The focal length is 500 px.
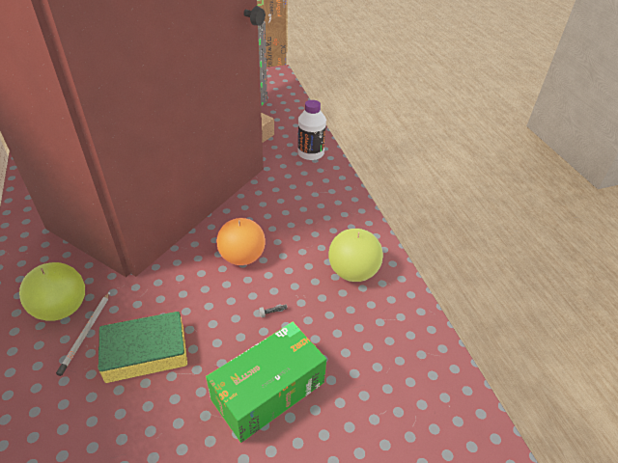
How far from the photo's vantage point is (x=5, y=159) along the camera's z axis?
1.239 metres

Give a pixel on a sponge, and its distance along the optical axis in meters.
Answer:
(141, 346), 0.663 meters

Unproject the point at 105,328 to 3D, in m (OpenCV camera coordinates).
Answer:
(-0.276, 0.132, 0.681)

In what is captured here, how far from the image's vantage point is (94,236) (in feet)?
2.505

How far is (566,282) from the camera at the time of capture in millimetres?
1980

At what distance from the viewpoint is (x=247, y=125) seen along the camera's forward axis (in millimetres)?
886

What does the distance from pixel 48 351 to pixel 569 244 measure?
6.742 ft

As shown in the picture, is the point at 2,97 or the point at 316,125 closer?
the point at 2,97

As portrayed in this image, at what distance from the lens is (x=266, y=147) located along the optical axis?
1.054m

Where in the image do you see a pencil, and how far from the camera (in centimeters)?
(82, 337), 70.2 centimeters

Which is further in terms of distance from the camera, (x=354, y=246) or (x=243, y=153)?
(x=243, y=153)

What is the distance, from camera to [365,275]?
76.1 cm

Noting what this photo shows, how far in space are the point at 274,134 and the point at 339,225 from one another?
0.308m

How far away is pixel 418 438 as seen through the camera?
62.2 cm

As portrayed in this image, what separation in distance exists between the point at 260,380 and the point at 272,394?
0.024 m

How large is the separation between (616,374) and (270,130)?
4.781ft

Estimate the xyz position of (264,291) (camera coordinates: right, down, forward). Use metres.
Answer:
(-0.070, 0.094, 0.779)

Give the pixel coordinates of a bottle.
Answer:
(311, 131)

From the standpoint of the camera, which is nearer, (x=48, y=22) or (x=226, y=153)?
(x=48, y=22)

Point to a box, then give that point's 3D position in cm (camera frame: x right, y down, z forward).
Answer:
[266, 380], at (-5.1, 18.0, 60.5)

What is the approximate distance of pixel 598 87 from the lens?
2.286 meters
